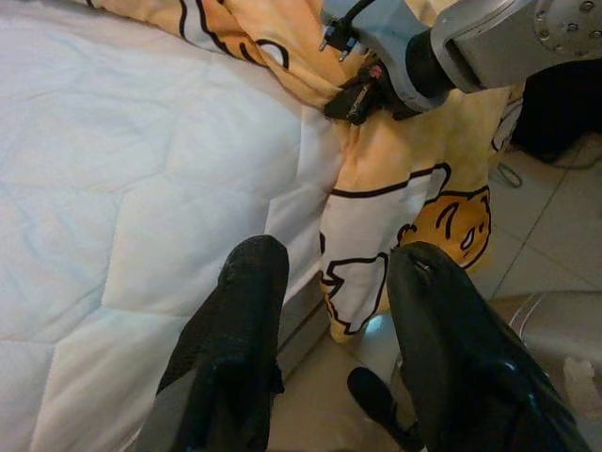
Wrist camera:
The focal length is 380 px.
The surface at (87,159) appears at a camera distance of 29.9 centimeters.
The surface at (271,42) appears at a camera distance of 34.5 centimeters.
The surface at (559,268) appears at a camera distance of 93.9 centimeters.
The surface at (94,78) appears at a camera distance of 34.5 centimeters.
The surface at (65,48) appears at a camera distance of 36.4 centimeters.
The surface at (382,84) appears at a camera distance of 29.0 centimeters.
